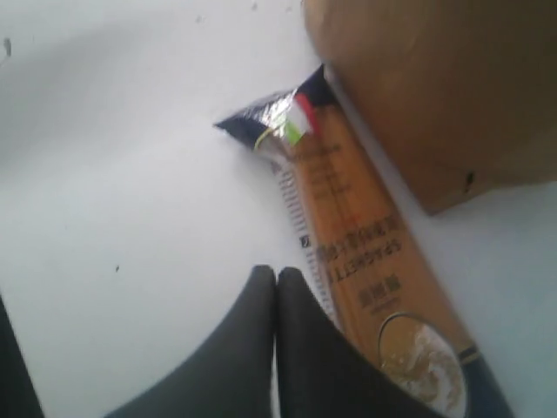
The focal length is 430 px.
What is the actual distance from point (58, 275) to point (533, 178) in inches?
12.25

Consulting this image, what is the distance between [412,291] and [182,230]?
163 mm

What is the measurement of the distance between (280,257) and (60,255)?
157 millimetres

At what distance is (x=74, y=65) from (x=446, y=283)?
330 mm

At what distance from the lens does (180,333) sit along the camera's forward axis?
291 mm

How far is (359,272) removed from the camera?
0.27 m

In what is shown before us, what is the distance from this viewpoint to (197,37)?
14.00 inches

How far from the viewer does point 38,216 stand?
1.037ft

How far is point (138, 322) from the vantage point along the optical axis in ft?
0.96

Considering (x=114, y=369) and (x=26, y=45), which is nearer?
(x=114, y=369)

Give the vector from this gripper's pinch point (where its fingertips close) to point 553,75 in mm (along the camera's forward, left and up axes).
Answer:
(42, -104, 75)

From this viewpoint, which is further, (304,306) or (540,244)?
(540,244)

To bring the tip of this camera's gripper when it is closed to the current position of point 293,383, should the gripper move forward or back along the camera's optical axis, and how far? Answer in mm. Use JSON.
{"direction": "back", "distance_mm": 43}

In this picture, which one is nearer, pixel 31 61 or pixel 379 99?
pixel 379 99

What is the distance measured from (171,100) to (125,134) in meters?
0.04

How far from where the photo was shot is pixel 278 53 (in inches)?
13.78

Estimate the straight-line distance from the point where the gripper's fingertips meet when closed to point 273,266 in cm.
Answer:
18.4

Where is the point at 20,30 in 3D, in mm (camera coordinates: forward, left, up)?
(360, 214, 133)

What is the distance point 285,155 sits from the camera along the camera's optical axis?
0.917ft

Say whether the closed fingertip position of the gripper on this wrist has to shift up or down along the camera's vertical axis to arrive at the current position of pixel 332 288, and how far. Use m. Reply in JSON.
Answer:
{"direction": "down", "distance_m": 0.028}

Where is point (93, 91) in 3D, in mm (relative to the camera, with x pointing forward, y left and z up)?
(344, 146, 79)

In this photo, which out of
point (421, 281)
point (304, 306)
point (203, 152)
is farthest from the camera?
point (203, 152)

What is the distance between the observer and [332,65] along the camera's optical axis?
0.33 m

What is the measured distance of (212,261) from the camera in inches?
12.00

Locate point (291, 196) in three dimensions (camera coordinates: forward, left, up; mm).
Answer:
(301, -10, -4)

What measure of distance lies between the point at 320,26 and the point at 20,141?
244 millimetres

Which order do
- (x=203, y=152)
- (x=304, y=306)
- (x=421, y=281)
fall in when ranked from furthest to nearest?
(x=203, y=152)
(x=421, y=281)
(x=304, y=306)
